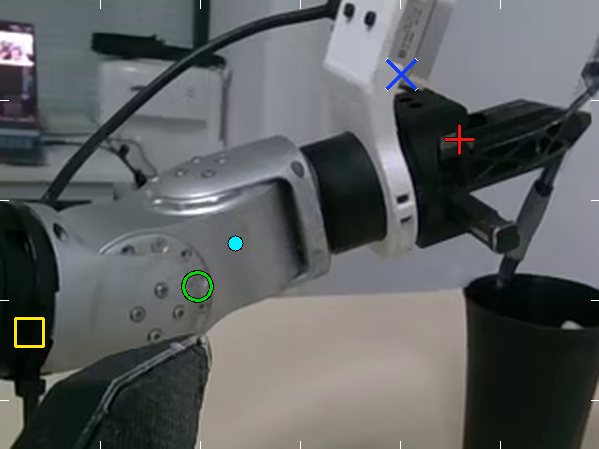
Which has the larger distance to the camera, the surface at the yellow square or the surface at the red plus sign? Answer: the surface at the red plus sign
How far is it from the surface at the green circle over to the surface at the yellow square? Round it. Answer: about 0.06m
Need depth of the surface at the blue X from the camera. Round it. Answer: about 0.30m
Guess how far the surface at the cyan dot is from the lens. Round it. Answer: about 0.29m
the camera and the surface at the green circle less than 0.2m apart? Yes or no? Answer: no
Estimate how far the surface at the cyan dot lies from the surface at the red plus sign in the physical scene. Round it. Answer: about 0.11m
